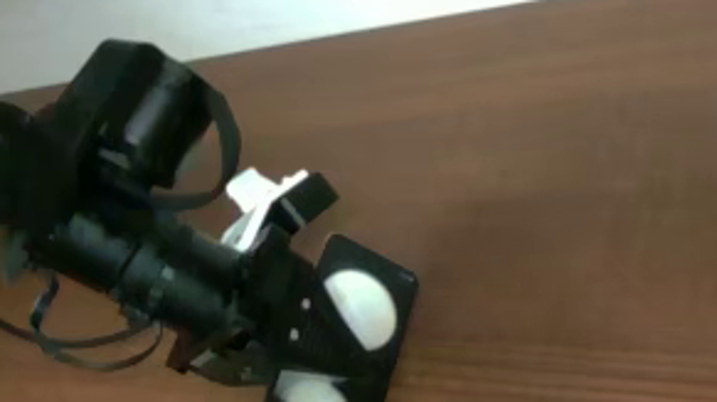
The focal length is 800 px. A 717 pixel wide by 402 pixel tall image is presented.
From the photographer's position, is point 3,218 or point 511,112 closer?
point 3,218

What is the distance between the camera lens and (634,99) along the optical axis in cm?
59.6

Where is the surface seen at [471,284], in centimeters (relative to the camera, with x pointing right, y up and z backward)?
(7.8, -5.7, -53.7)

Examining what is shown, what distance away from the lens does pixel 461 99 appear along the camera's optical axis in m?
0.69

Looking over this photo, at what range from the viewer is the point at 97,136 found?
0.41 metres

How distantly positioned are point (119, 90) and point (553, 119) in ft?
1.12

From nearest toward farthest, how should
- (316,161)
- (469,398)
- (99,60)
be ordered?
(99,60)
(469,398)
(316,161)

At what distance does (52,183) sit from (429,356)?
0.25m

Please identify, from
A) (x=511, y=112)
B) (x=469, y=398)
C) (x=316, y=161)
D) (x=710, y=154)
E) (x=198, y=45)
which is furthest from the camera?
(x=198, y=45)

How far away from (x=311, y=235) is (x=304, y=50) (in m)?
0.29

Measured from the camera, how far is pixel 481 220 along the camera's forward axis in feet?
1.89

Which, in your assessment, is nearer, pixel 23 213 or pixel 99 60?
pixel 23 213

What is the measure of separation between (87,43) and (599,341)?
749 mm

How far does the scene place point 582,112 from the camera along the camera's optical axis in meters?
0.61

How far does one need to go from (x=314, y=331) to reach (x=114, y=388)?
0.23 metres

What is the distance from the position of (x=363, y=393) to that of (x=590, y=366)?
5.31 inches

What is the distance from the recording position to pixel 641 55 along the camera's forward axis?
631 mm

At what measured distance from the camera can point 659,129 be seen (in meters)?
0.56

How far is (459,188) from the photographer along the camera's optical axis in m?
0.61

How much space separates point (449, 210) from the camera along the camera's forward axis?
59.9 cm

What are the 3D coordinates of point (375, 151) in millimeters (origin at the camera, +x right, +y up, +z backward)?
(16, 42, -687)

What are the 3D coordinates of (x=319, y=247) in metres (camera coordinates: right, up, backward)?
(-0.029, -0.037, -0.631)

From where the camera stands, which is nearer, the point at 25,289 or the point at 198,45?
the point at 25,289
